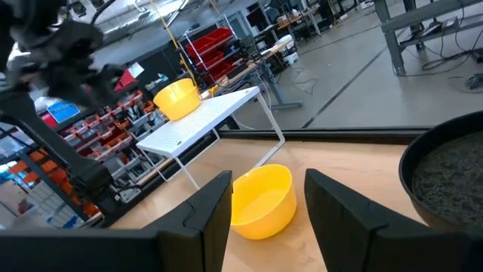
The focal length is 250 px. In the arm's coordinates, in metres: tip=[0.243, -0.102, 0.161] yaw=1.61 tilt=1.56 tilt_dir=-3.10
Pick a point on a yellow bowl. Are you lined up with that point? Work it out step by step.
Yellow bowl: pixel (260, 199)
Where the gripper would land if it went straight down: below the picture
Gap right in the picture ≈ -0.073 m
Gap up in the picture ≈ 0.233 m
Picture right, in the arm's axes = (cos(yaw), sin(yaw)) = (cos(1.61), sin(1.61)) = (-0.039, 0.999)
Picture up, in the arm's axes = (-sin(yaw), cos(yaw)) = (-0.999, -0.039)
Move = gap right × picture right + gap up × picture up = -0.073 × (-0.039, 0.999) + 0.233 × (-0.999, -0.039) = (-0.230, -0.082) m
New position = tip + move = (0.243, -0.102) + (-0.230, -0.082) = (0.013, -0.184) m
Length of the move = √((-0.230)² + (-0.082)²) = 0.244 m
Lined up (within 0.02 m)? 0.244 ≥ 0.02, so no
